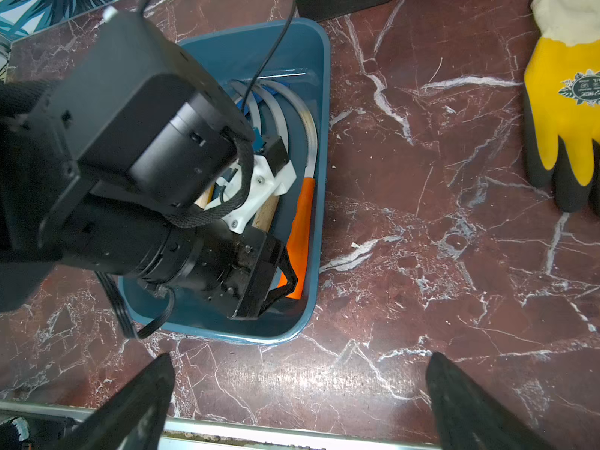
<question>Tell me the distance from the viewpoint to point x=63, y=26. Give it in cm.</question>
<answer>Approximately 55.1 cm.</answer>
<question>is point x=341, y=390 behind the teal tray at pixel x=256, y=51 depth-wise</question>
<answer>No.</answer>
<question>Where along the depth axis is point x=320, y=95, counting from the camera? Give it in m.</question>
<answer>Approximately 0.355 m.</answer>
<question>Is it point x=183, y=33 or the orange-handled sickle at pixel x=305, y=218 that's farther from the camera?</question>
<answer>Point x=183, y=33.</answer>
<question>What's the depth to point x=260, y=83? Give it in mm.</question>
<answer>Approximately 380 mm.</answer>
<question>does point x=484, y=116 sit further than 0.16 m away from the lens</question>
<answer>Yes.</answer>
